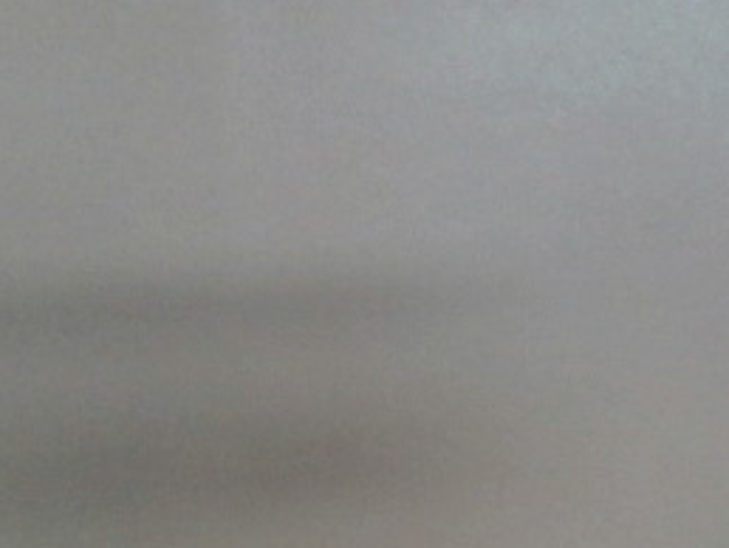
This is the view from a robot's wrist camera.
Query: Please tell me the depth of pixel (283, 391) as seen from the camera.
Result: 65.5 centimeters
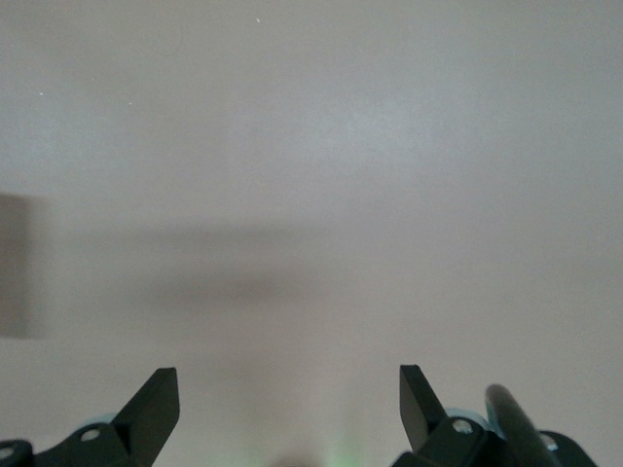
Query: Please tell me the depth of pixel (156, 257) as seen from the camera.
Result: 64.7 centimeters
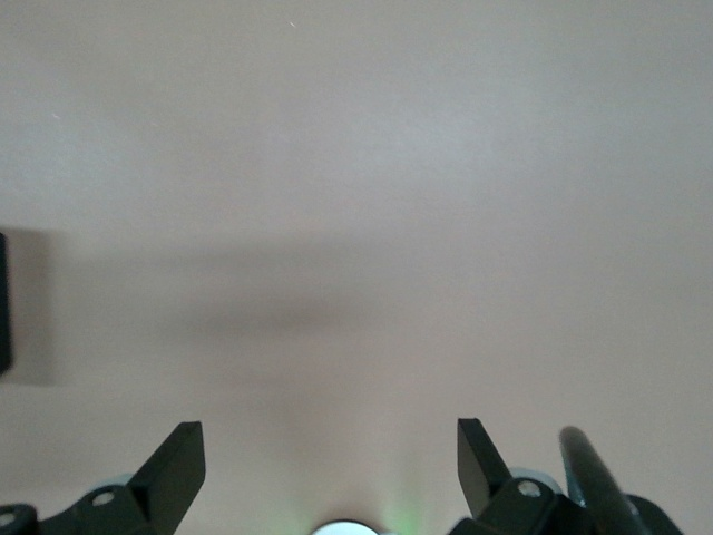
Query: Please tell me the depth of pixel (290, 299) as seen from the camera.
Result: 66.9 centimeters
